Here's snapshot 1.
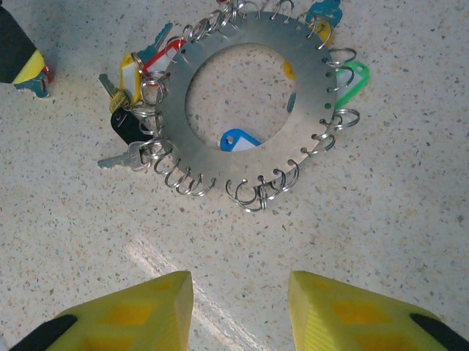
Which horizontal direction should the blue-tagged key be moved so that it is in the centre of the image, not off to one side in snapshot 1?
right
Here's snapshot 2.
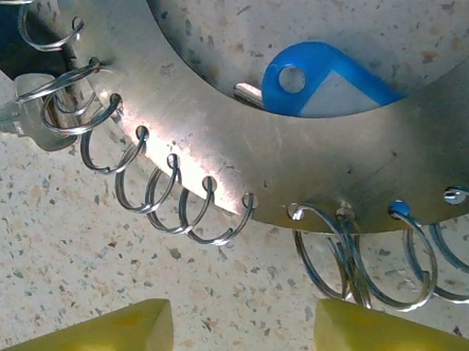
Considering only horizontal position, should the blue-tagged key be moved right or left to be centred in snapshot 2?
left
